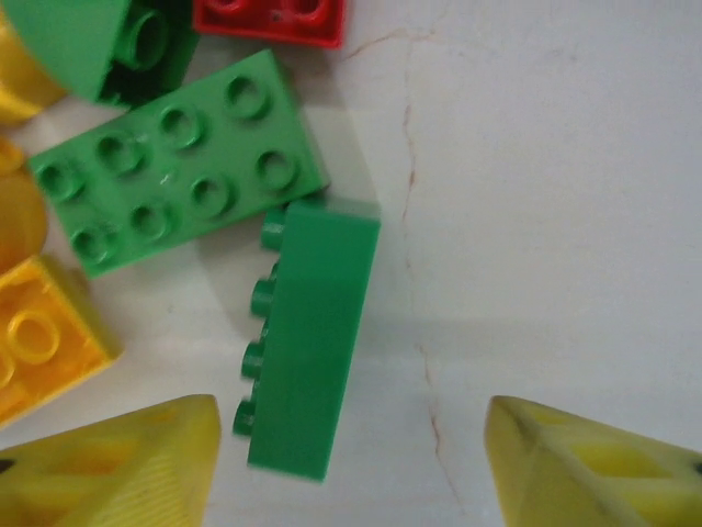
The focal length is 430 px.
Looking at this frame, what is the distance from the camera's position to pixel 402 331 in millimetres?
123

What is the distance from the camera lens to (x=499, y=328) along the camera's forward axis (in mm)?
121

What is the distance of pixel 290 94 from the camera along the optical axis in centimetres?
9.5

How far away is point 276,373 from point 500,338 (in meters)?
0.065

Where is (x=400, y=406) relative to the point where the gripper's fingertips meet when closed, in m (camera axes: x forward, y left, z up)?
(0.035, -0.014, -0.009)

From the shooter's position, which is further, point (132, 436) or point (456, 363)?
point (456, 363)

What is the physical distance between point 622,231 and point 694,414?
0.197 ft

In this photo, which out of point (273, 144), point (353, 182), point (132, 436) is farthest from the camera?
point (353, 182)

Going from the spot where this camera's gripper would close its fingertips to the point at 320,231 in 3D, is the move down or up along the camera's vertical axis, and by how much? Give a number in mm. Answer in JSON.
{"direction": "up", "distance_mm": 40}

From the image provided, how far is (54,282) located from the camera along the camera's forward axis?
0.103 meters

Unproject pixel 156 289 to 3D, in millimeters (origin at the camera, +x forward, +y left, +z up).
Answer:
(125, 56, -8)

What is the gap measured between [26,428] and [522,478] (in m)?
0.152

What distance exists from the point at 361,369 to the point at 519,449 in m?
0.056

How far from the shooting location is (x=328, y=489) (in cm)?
13.8

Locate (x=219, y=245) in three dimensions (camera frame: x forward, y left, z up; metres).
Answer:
(0.121, 0.036, 0.005)

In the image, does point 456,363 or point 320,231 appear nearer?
point 320,231

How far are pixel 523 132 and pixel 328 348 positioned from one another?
0.073m

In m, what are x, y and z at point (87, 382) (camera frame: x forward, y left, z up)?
(0.135, 0.083, -0.038)

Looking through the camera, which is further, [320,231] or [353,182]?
[353,182]

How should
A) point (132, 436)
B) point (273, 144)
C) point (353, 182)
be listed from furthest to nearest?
point (353, 182) > point (273, 144) > point (132, 436)

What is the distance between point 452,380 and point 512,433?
4.4 centimetres

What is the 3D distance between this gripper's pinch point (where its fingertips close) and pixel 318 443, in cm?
1.1

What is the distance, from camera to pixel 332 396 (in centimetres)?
9.4

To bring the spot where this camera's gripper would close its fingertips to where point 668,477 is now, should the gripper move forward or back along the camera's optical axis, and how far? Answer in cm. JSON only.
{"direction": "back", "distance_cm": 3.2}

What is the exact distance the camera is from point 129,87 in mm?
93

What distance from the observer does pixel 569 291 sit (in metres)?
0.117

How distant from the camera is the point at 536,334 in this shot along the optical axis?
0.121m
